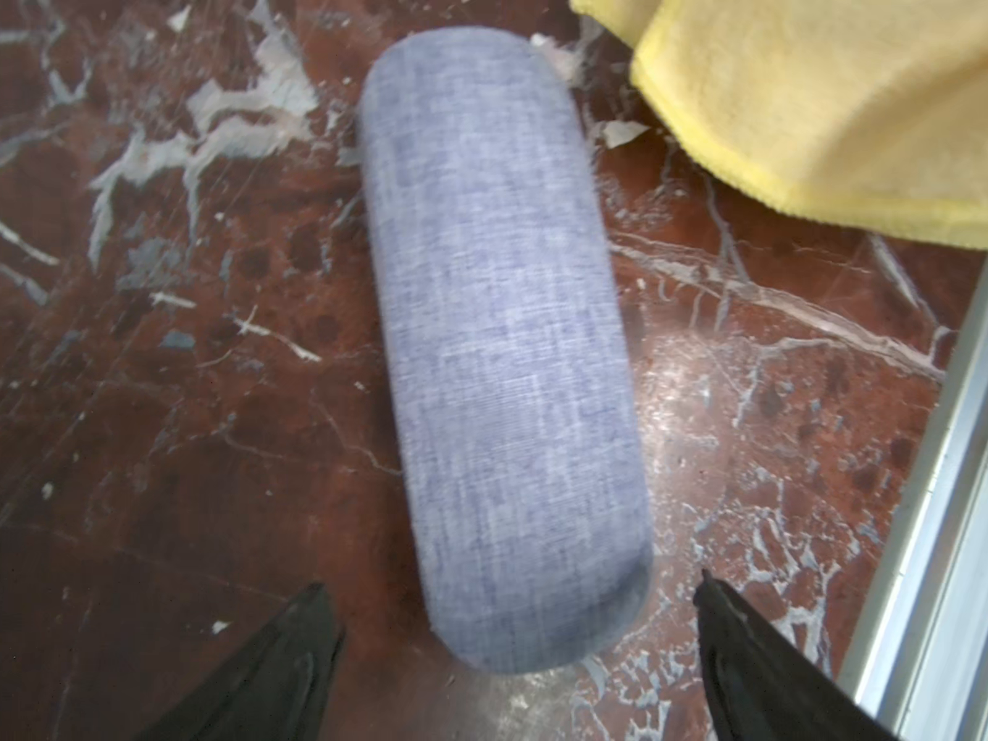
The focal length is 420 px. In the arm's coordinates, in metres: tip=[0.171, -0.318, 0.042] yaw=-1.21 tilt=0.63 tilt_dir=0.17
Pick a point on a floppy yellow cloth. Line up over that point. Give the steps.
Floppy yellow cloth: at (917, 119)
Going straight down, the gripper lands at: (514, 604)
Error right in the picture: about 0.093 m
Error up in the picture: about 0.104 m
Picture right, in the arm's axes = (cos(yaw), sin(yaw)) = (cos(-1.21), sin(-1.21)) = (0.353, -0.936)
Picture up, in the arm's axes = (-sin(yaw), cos(yaw)) = (0.936, 0.353)
Move = error right * picture right + error up * picture up = 0.093 * (0.353, -0.936) + 0.104 * (0.936, 0.353) = (0.130, -0.050) m
Goal = tip + move = (0.171, -0.318) + (0.130, -0.050) = (0.301, -0.368) m
Distance to move = sqrt(0.130^2 + (-0.050)^2) = 0.139 m
Lined up to begin with (within 0.02 m)? 0.139 >= 0.02, so no
